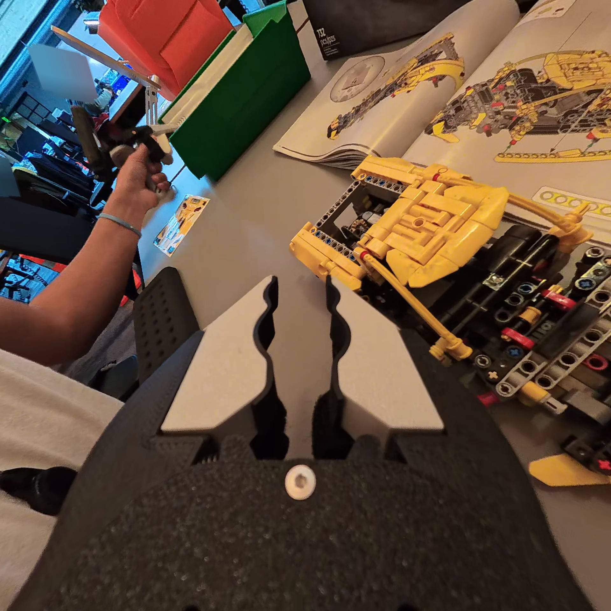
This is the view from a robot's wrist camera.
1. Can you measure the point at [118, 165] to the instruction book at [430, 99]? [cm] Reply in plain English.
Looks like 57.2 cm.
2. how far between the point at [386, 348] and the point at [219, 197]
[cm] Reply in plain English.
About 48.0 cm, straight-line.
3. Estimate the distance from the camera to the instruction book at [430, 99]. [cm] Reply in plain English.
Estimated at 24.5 cm.
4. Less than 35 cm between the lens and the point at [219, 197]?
no
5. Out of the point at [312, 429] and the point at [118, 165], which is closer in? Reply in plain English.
The closer one is the point at [312, 429].
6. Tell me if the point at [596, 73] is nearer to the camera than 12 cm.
no
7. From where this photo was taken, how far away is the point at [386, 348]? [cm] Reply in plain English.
The point at [386, 348] sits about 8.6 cm away.
